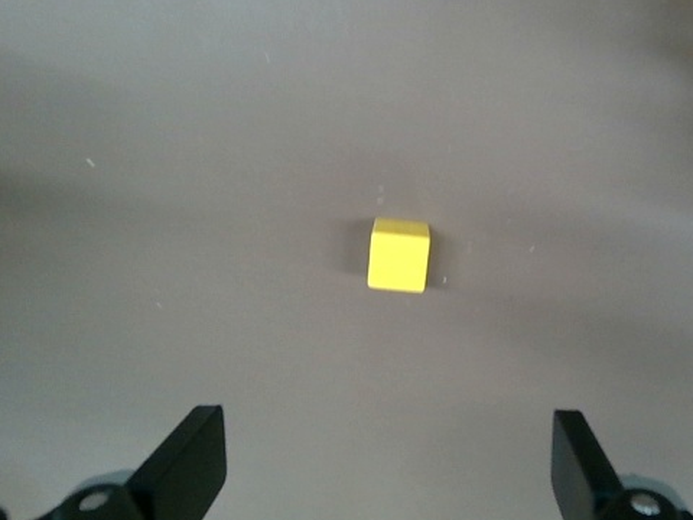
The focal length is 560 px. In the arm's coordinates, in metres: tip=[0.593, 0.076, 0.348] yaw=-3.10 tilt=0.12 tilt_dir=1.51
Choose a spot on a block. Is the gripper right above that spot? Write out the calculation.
Block: pixel (399, 256)
Where the gripper would land: (419, 194)
Gap right in the picture ~ -0.017 m
Gap up in the picture ~ -0.043 m
Picture right, in the arm's axes = (cos(yaw), sin(yaw)) = (cos(-3.10), sin(-3.10)) = (-0.999, -0.042)
Picture up, in the arm's axes = (-sin(yaw), cos(yaw)) = (0.042, -0.999)
Move = gap right * picture right + gap up * picture up = -0.017 * (-0.999, -0.042) + (-0.043) * (0.042, -0.999) = (0.015, 0.044) m
Target = tip + move = (0.593, 0.076) + (0.015, 0.044) = (0.608, 0.120) m
Distance to move = sqrt(0.015**2 + 0.044**2) = 0.046 m
Lined up (within 0.02 m)? 0.046 >= 0.02, so no
